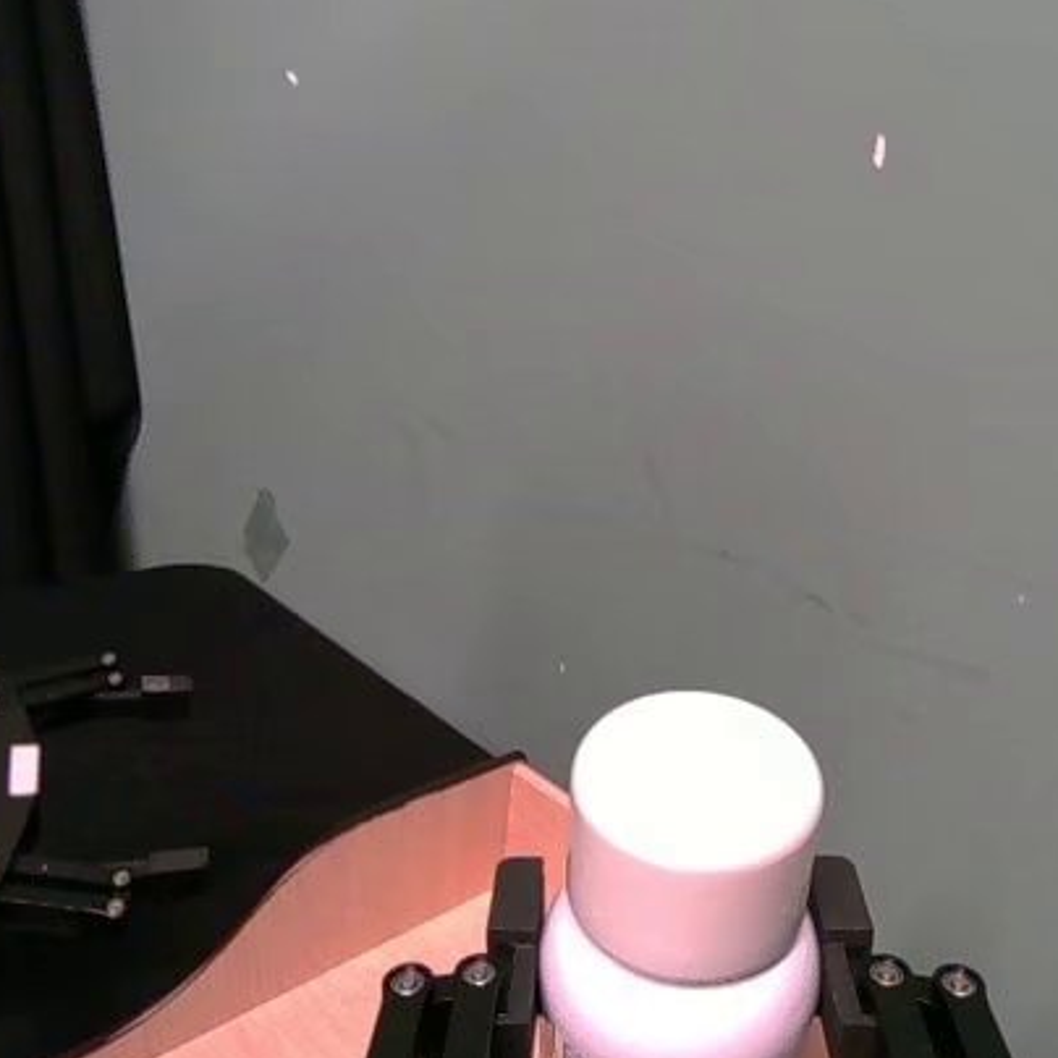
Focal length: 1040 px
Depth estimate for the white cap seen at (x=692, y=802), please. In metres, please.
0.134 m
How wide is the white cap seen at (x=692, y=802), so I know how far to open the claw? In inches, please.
1.2 in
